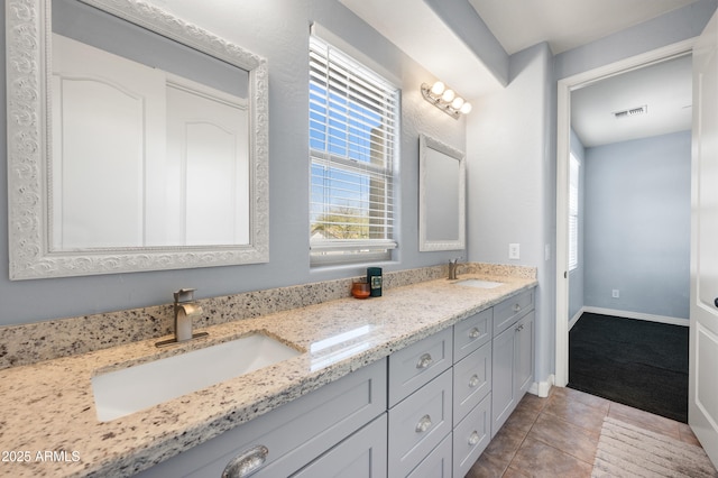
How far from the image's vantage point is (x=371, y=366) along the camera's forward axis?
0.88m

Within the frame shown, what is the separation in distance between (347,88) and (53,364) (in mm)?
1593

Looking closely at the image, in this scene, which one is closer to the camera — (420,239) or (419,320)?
(419,320)

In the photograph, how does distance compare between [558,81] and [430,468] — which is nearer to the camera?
[430,468]

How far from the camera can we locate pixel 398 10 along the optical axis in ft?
5.01

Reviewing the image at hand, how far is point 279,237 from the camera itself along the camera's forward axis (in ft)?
4.14

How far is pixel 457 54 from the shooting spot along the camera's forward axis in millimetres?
1891

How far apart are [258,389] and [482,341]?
120 centimetres

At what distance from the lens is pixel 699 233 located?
65.1 inches

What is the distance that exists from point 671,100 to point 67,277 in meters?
4.77

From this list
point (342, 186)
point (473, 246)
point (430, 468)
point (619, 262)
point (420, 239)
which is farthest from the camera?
point (619, 262)

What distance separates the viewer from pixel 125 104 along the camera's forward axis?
2.90 feet

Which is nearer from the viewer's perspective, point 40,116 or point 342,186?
point 40,116

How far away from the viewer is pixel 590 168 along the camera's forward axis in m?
4.56

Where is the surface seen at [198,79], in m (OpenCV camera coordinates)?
(-0.56, -0.56, 1.03)

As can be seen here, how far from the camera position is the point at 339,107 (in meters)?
1.59

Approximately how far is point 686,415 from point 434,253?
6.16 ft

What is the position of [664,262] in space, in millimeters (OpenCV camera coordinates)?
(4108, 309, 3992)

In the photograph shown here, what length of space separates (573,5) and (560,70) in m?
0.57

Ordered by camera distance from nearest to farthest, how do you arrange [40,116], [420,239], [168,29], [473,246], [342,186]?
[40,116] < [168,29] < [342,186] < [420,239] < [473,246]

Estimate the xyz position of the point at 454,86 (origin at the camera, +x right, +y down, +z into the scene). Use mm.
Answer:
(749, -1186, 2318)

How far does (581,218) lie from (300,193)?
4790mm

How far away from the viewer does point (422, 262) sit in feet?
6.78
